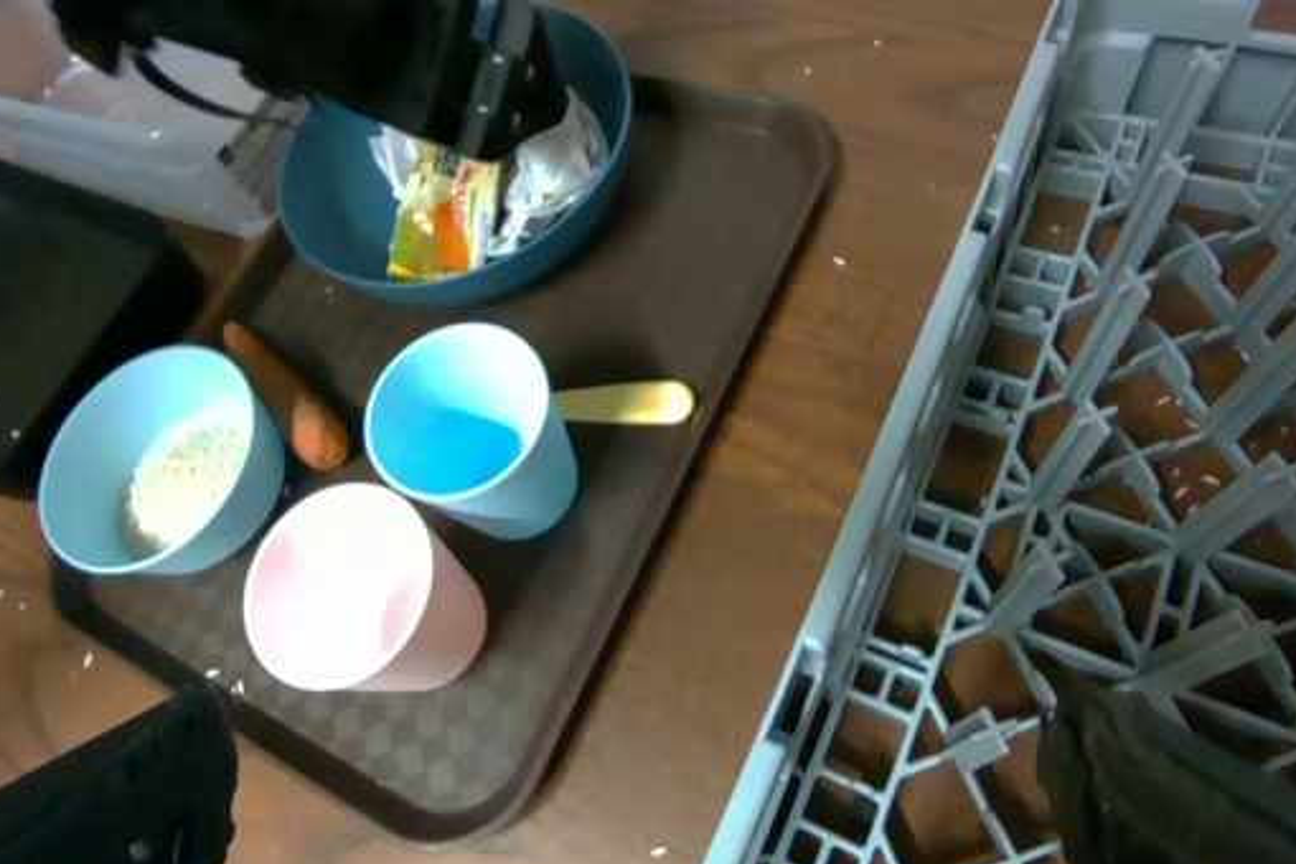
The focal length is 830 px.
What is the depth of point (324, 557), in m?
0.314
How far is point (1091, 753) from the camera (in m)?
0.079
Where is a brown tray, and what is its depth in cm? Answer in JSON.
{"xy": [649, 308], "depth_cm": 42.9}
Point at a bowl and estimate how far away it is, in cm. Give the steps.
Pixel: (181, 390)
Opposite edges: (47, 459), (283, 459)
Span in the image = 283 − 47 = 236 px
Actual span ≈ 11.9 cm
Depth = focal length × actual span / span in the image = 830 × 11.9 / 236 = 41.9 cm
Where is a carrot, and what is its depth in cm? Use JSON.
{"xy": [311, 428], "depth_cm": 41.3}
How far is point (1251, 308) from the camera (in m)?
0.336
